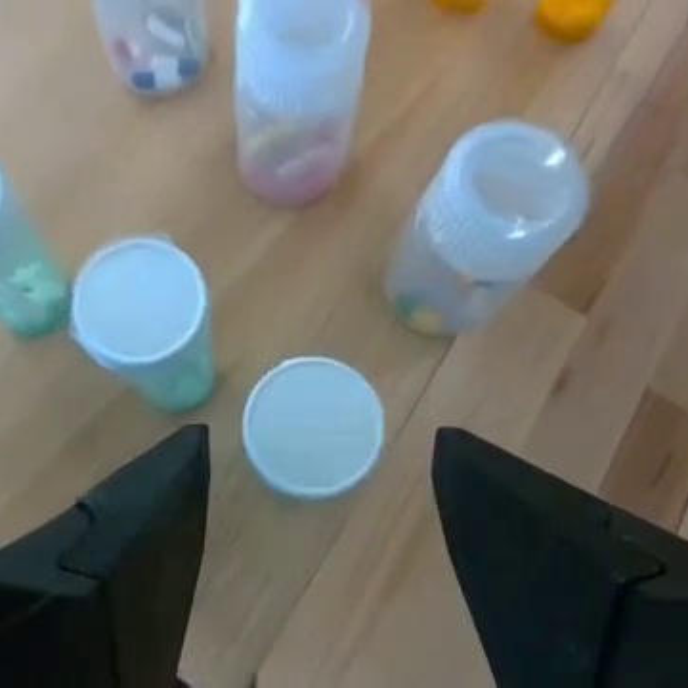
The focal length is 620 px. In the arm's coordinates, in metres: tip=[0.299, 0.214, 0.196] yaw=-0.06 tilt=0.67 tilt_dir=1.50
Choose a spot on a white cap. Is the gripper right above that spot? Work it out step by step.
White cap: at (314, 411)
Spot straight below the gripper: (332, 461)
Gap right in the image: about -0.003 m
Gap up in the image: about 0.010 m
Image right, in the arm's axes = (cos(yaw), sin(yaw)) = (cos(-0.06), sin(-0.06)) = (0.998, -0.060)
Image up, in the arm's axes = (-sin(yaw), cos(yaw)) = (0.060, 0.998)
Move = gap right * image right + gap up * image up = -0.003 * (0.998, -0.060) + 0.010 * (0.060, 0.998) = (-0.002, 0.010) m
Goal = tip + move = (0.299, 0.214) + (-0.002, 0.010) = (0.297, 0.224) m
Length of the move = sqrt((-0.002)^2 + 0.010^2) = 0.010 m
Lined up (within 0.02 m)? 0.010 < 0.02, so yes
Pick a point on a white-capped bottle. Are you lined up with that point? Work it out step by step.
White-capped bottle: at (301, 37)
Spot straight below the gripper: (332, 461)
Gap right in the image: about -0.005 m
Gap up in the image: about 0.098 m
Image right, in the arm's axes = (cos(yaw), sin(yaw)) = (cos(-0.06), sin(-0.06)) = (0.998, -0.060)
Image up, in the arm's axes = (-sin(yaw), cos(yaw)) = (0.060, 0.998)
Move = gap right * image right + gap up * image up = -0.005 * (0.998, -0.060) + 0.098 * (0.060, 0.998) = (0.001, 0.098) m
Goal = tip + move = (0.299, 0.214) + (0.001, 0.098) = (0.300, 0.312) m
Length of the move = sqrt(0.001^2 + 0.098^2) = 0.098 m
Lined up (within 0.02 m)? 0.098 >= 0.02, so no
